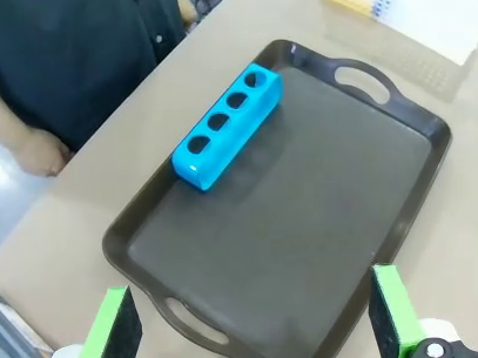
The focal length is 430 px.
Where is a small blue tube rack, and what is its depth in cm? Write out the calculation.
Location: (227, 123)
Opposite edges: (184, 179), (273, 71)
Size in the image = sqrt((273 - 184)^2 + (179 - 71)^2) = 140 px
Actual size: about 17.4 cm
Distance from the camera = focal length * actual size / size in the image = 430 * 17.4 / 140 = 53.4 cm
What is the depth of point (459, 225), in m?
0.470
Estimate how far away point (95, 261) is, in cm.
49.8
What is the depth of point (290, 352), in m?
0.426
